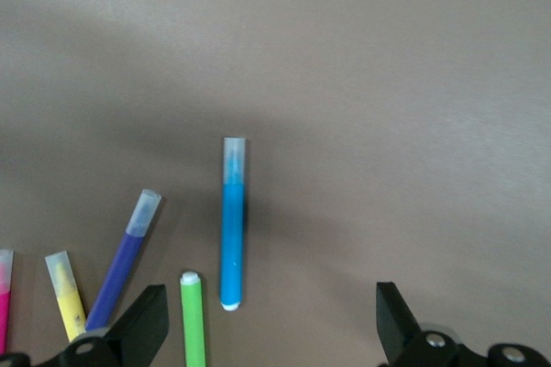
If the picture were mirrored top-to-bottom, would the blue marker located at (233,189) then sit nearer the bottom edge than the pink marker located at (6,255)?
yes

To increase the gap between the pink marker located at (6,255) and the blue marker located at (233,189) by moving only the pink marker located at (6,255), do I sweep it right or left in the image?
left

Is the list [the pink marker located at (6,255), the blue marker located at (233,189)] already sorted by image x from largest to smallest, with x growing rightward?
no

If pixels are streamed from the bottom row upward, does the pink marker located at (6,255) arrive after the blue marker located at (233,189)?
no

